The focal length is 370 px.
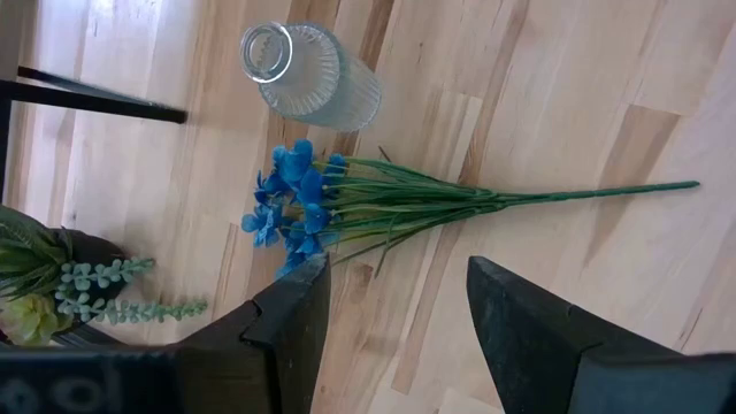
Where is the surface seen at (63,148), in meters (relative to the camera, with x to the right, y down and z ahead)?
(-0.332, -0.066, 0.398)

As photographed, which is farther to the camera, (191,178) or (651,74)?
(191,178)

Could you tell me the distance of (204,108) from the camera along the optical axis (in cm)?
34.5

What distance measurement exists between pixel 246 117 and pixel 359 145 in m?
0.11

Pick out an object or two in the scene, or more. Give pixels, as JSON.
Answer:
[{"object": "ribbed glass bottle vase", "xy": [305, 70]}]

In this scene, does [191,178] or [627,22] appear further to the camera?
[191,178]

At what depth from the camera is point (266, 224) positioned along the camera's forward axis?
29.6cm

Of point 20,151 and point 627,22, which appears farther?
point 20,151

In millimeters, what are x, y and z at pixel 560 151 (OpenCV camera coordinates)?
(136, -42, 265)

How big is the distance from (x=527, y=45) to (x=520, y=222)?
128 mm

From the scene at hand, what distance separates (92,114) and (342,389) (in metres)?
0.37

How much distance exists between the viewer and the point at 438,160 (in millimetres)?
290

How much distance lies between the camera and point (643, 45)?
0.24m

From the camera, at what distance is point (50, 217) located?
413 millimetres

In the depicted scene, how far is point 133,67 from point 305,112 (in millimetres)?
253

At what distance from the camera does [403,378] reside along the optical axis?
316mm

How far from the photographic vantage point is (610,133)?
10.06 inches

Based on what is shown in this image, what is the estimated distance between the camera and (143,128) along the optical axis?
367mm
